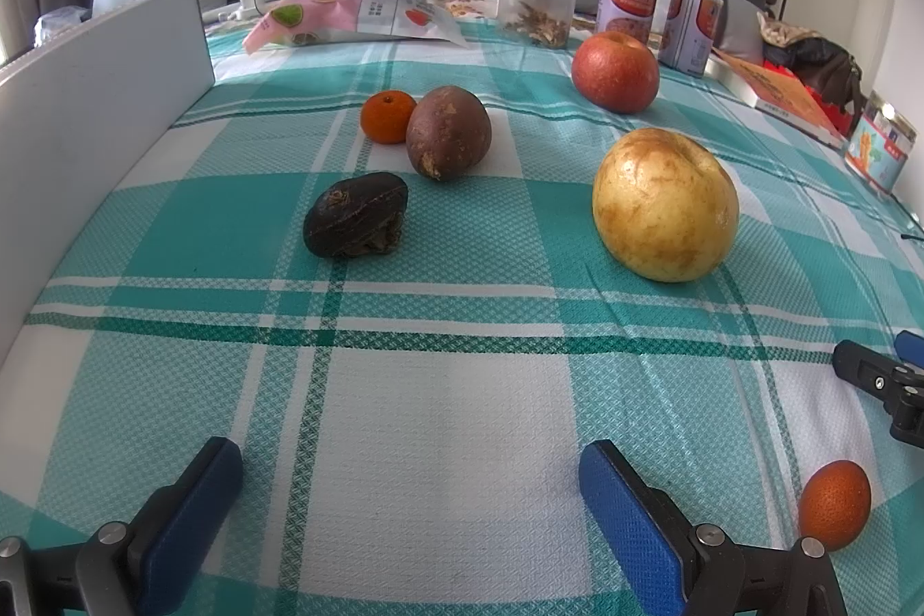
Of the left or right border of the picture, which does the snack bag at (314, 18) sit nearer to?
left

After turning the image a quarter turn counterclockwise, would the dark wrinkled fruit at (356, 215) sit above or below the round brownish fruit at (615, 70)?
below

